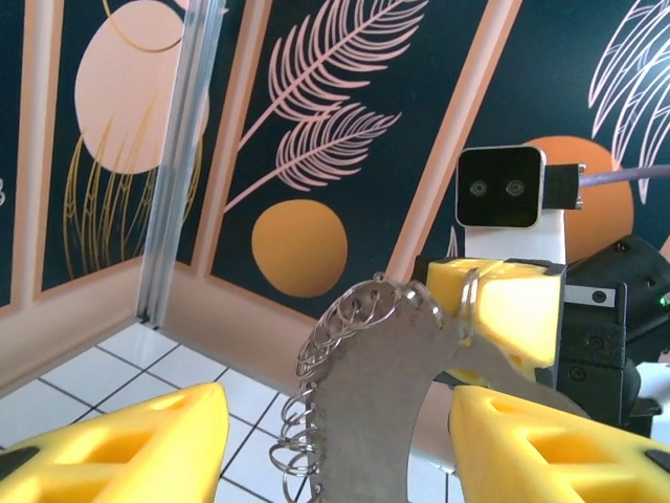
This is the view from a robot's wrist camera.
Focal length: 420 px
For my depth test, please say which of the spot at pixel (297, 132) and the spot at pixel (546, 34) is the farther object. spot at pixel (297, 132)
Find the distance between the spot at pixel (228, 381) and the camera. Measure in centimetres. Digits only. 69.4
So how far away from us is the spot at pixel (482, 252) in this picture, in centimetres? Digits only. 22.5
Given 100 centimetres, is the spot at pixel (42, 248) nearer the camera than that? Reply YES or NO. YES
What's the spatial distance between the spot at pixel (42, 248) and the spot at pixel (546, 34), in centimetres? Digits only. 73.4
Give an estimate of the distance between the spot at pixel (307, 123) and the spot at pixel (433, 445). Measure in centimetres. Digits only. 60.2
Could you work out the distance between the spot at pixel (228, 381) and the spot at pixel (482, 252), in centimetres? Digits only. 57.7
